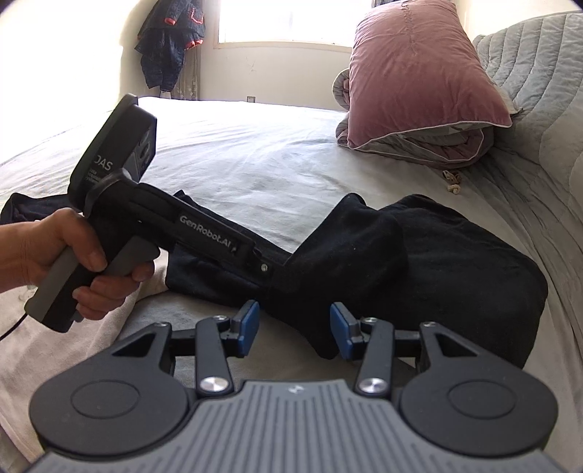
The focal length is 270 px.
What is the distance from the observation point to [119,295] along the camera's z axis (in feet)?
0.515

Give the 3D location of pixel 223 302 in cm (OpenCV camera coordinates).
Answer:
(-7.5, 6.6, 27.9)

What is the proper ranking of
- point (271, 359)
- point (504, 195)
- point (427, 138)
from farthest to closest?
1. point (427, 138)
2. point (504, 195)
3. point (271, 359)

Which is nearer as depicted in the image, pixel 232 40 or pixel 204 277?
pixel 204 277

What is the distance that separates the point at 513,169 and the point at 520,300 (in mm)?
565

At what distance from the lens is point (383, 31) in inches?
20.94

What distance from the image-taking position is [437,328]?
0.084 metres

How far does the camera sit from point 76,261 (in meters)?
0.139

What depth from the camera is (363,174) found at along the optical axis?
1.972 feet

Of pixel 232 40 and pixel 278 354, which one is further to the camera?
pixel 232 40

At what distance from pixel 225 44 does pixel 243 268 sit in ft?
8.997

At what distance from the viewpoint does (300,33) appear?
6.387 feet

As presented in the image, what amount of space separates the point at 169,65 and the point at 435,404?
106.78 inches

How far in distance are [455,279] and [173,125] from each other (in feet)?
3.511

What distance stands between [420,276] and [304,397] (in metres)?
0.166

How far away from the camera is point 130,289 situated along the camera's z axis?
16.6 centimetres

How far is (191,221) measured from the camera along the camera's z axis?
5.86 inches

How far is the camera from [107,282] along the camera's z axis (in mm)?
149

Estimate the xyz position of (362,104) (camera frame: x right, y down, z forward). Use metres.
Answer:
(0.166, -0.329, 0.576)

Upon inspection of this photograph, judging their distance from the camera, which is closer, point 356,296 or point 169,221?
point 169,221

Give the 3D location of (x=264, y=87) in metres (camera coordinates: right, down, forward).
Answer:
(-0.272, -1.437, 2.235)

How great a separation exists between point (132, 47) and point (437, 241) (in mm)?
2885

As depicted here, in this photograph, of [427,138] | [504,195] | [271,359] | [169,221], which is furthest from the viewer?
[427,138]
